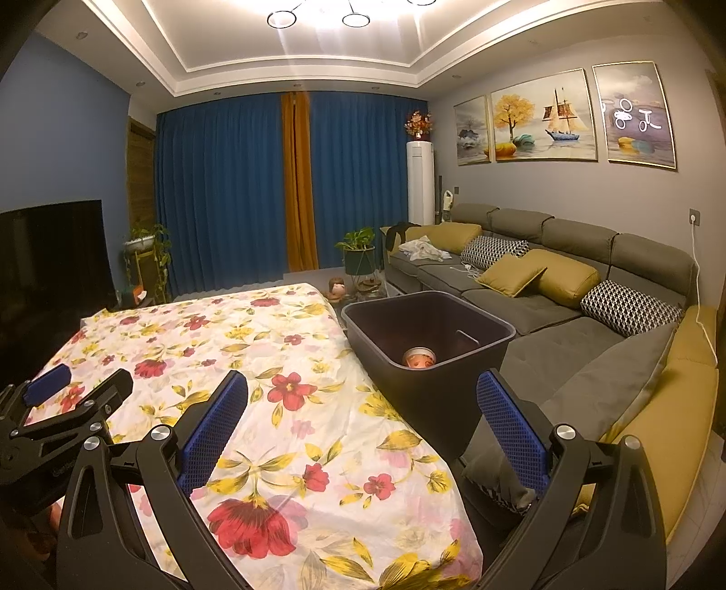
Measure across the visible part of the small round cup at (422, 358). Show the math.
Physical span ≈ 6.9 cm
Opposite edges: (403, 358), (436, 358)
Span in the image = 436 - 403 = 33 px
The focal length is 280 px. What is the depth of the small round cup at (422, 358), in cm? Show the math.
Distance = focal length × physical span / span in the image = 280 × 6.9 / 33 = 58.5 cm
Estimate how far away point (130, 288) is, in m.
1.646
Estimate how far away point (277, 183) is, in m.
3.075
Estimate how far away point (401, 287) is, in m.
2.731
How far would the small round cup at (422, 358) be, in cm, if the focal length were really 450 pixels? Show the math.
Distance = focal length × physical span / span in the image = 450 × 6.9 / 33 = 94.1 cm
